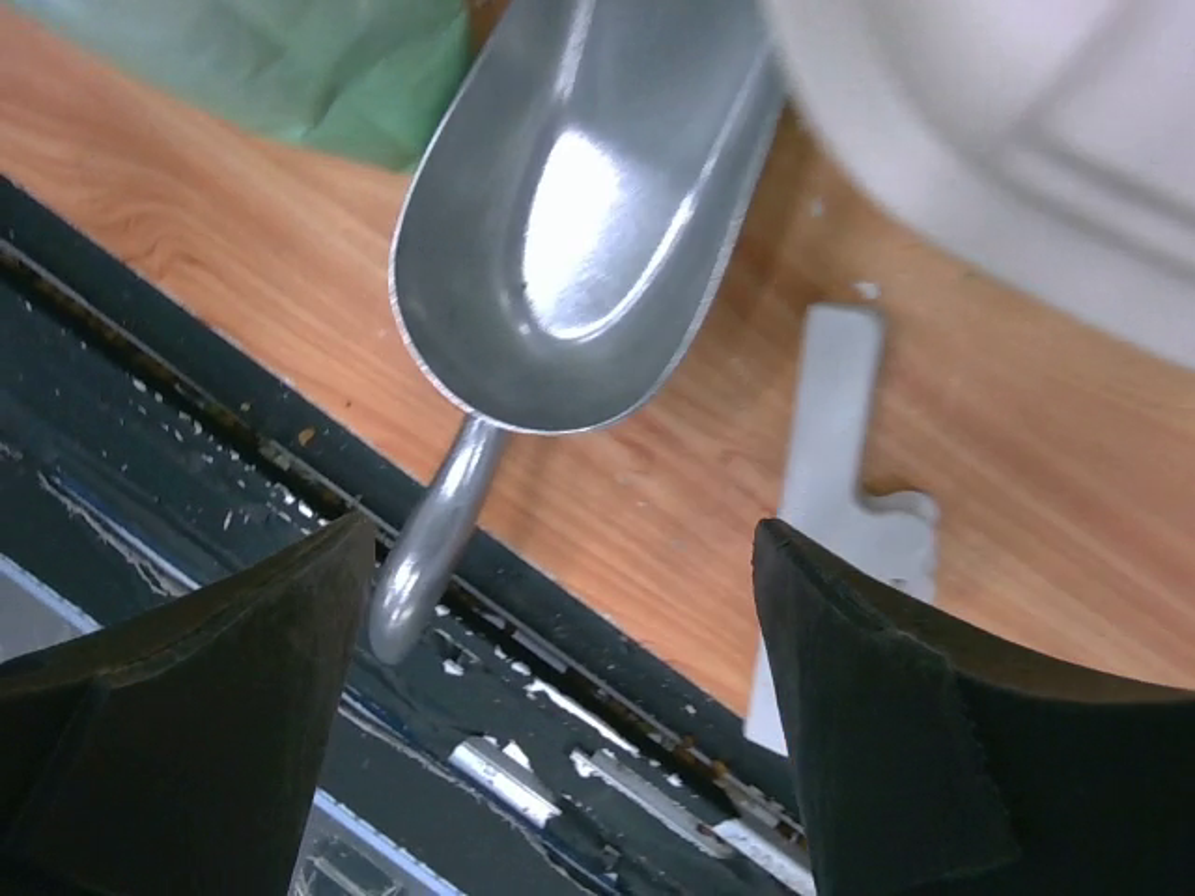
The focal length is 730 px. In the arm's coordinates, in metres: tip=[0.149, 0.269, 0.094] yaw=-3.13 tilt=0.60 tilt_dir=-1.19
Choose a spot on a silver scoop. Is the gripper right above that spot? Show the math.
Silver scoop: at (587, 176)
Where the gripper would land: (636, 423)
Offset right in the image ≈ -0.014 m
Offset up in the image ≈ 0.072 m
Image right, in the arm's axes = (cos(yaw), sin(yaw)) = (cos(-3.13), sin(-3.13)) = (-1.000, -0.012)
Image up, in the arm's axes = (-sin(yaw), cos(yaw)) = (0.012, -1.000)
Move = offset right · image right + offset up · image up = -0.014 · (-1.000, -0.012) + 0.072 · (0.012, -1.000) = (0.015, -0.072) m
New position = tip + move = (0.149, 0.269) + (0.015, -0.072) = (0.164, 0.197) m
Length of the move = √(0.015² + (-0.072)²) = 0.074 m
Lined up (within 0.02 m)? 0.074 ≥ 0.02, so no
